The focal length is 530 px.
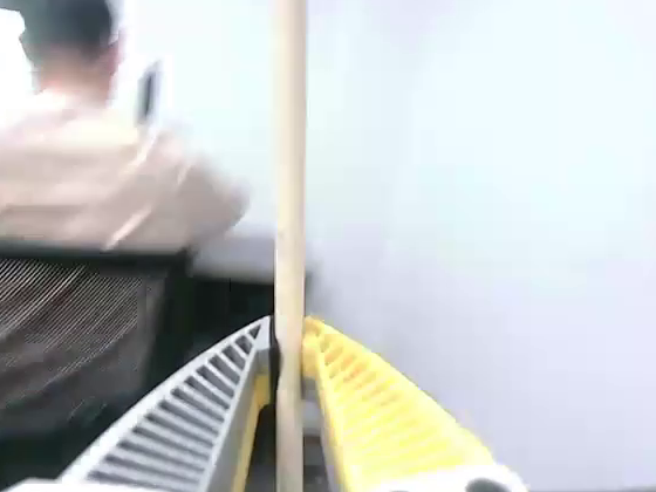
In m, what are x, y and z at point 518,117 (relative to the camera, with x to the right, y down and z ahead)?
(0.358, -0.242, 1.012)

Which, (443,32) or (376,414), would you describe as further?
(443,32)

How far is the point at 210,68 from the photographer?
150.5 cm

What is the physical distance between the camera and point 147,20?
59.04 inches

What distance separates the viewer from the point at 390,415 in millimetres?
94

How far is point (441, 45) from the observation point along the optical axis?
1.206m

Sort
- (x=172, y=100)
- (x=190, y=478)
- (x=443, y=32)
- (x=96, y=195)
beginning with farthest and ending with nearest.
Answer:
(x=172, y=100) > (x=443, y=32) > (x=96, y=195) > (x=190, y=478)

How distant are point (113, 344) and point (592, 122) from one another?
0.797m

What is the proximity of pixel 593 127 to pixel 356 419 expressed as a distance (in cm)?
90.6

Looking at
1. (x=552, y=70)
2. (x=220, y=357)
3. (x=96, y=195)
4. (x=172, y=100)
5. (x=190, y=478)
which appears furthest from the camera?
(x=172, y=100)

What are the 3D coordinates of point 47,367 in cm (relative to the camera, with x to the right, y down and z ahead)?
(-36.0, 15.5, 68.0)

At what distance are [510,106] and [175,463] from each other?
106.2 centimetres

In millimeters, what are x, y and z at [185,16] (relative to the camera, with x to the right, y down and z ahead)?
(-402, -648, 1486)

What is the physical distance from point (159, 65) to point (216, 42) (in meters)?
0.179

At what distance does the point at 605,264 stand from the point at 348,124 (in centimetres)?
81.8

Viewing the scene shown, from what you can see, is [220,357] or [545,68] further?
[545,68]

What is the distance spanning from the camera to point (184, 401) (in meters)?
0.097

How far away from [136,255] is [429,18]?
91.1cm

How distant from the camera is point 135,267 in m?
0.692

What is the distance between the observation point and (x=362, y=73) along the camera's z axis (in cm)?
142.4

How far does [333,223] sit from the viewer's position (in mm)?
1557

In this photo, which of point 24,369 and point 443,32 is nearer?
point 24,369

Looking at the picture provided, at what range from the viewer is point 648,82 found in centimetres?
78.1
